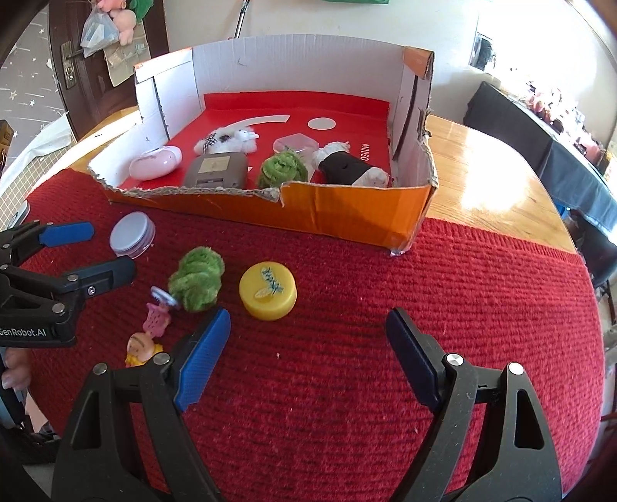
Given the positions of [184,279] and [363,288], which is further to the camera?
[363,288]

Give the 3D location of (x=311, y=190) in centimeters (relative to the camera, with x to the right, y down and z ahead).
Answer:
(0.3, -2.7, 10.0)

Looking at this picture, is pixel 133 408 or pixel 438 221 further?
pixel 438 221

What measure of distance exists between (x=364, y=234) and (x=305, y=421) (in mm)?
105

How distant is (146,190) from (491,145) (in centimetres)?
46.8

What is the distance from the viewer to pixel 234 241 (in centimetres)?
14.9

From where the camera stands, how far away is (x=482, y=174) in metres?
0.22

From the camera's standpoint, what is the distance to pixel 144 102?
7.13 inches

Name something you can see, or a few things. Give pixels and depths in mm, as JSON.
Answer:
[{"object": "torn orange cardboard box", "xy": [347, 216], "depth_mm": 118}]

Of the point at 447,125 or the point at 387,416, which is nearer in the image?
the point at 387,416

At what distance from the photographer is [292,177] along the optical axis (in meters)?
0.14

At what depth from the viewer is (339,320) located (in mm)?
120

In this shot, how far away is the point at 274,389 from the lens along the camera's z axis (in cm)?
10.0

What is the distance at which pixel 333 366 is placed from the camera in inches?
4.20

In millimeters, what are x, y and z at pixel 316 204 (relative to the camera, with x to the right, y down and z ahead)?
(5, -23, 110)

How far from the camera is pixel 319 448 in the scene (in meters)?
0.08

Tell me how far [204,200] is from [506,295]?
0.21 meters

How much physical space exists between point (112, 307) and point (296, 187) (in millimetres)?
142
